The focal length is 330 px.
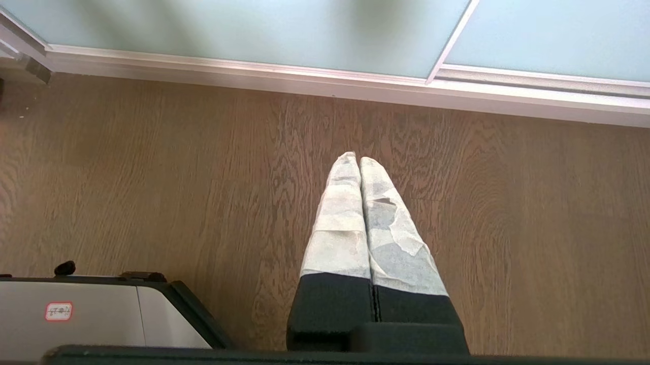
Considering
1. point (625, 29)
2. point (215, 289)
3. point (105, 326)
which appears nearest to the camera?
point (105, 326)

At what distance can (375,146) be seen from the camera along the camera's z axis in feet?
2.439

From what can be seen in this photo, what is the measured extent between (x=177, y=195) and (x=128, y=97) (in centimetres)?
27.1

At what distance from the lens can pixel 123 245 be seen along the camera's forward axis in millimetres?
681

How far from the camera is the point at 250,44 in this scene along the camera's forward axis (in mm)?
631

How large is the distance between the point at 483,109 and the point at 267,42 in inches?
19.95

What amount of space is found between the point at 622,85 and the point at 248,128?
2.679 feet

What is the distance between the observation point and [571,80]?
25.57 inches

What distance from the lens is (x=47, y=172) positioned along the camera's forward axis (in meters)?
0.711

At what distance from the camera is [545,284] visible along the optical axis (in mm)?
695

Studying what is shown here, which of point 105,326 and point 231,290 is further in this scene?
point 231,290

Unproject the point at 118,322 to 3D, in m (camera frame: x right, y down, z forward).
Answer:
(-0.265, 0.176, 0.411)

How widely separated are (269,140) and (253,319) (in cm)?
37.9

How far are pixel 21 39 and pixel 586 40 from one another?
3.467 feet

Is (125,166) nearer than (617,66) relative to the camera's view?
No

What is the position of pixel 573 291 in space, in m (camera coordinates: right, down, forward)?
(0.522, 0.230, 0.694)

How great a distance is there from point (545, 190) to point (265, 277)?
25.37 inches

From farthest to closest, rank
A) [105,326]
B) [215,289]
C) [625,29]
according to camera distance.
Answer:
[215,289]
[625,29]
[105,326]

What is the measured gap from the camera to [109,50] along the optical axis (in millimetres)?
703

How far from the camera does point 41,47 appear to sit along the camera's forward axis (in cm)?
70.0

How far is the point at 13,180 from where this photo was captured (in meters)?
0.706

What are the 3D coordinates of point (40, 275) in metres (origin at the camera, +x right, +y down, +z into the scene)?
(-0.587, 0.187, 0.663)

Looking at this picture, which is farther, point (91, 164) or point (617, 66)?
point (91, 164)
